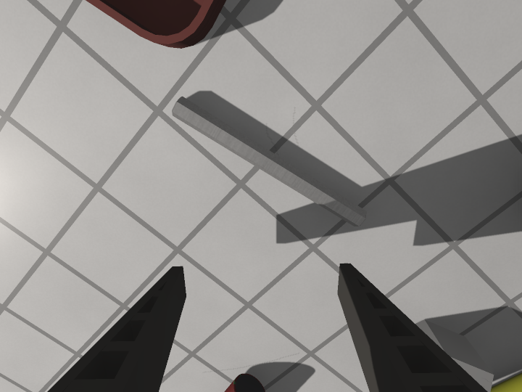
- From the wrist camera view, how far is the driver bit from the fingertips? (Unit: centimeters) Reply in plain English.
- The distance separating the driver bit from the fingertips is 4.3 centimetres.
